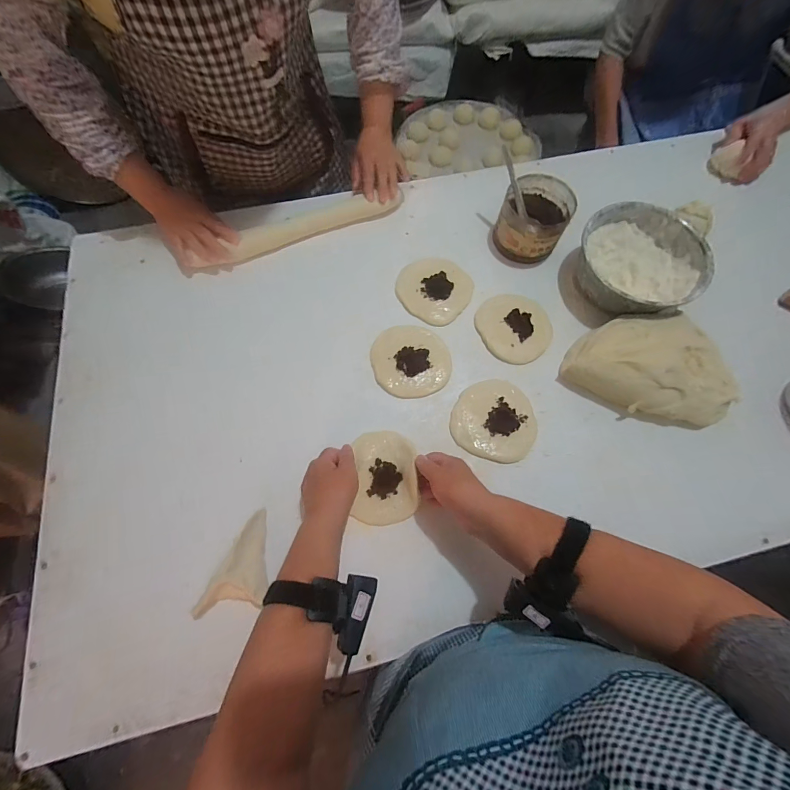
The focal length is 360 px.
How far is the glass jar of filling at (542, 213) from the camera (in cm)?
64.3
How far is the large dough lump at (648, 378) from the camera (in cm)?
55.7
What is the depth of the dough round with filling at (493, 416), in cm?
55.3
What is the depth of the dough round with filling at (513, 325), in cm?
60.6
